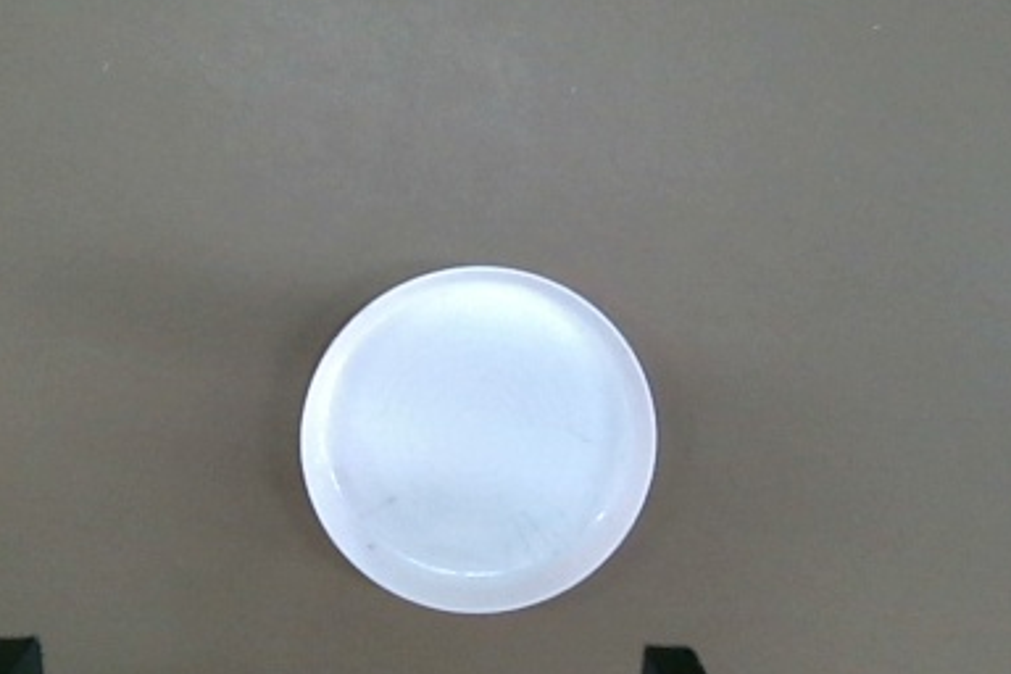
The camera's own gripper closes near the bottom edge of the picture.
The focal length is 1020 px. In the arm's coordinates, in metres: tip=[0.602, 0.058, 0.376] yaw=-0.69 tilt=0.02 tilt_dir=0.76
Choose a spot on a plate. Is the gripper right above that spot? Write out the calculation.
Plate: at (480, 438)
Where the gripper would land: (390, 347)
Offset right in the image ~ 0.046 m
Offset up in the image ~ -0.050 m
Image right, in the arm's axes = (cos(yaw), sin(yaw)) = (cos(-0.69), sin(-0.69)) = (0.771, -0.637)
Image up, in the arm's axes = (-sin(yaw), cos(yaw)) = (0.637, 0.771)
Move = offset right * image right + offset up * image up = 0.046 * (0.771, -0.637) + (-0.050) * (0.637, 0.771) = (0.004, -0.068) m
New position = tip + move = (0.602, 0.058) + (0.004, -0.068) = (0.606, -0.010) m
Length of the move = sqrt(0.004**2 + (-0.068)**2) = 0.068 m
Lined up (within 0.02 m)? 0.068 >= 0.02, so no
